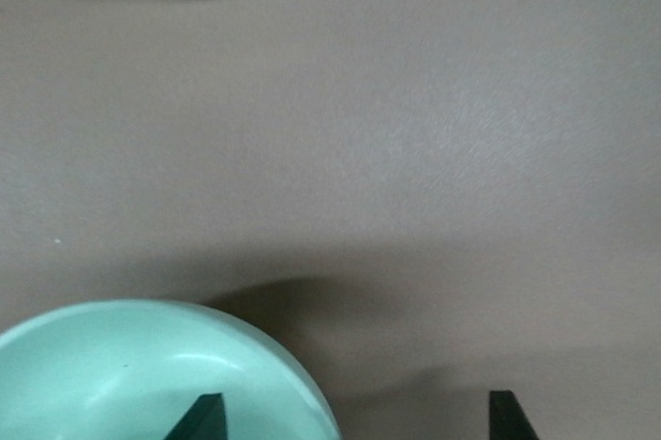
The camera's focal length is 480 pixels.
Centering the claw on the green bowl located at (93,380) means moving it 0.099 metres left and 0.003 metres up.
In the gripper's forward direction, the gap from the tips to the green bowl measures 0.014 metres.
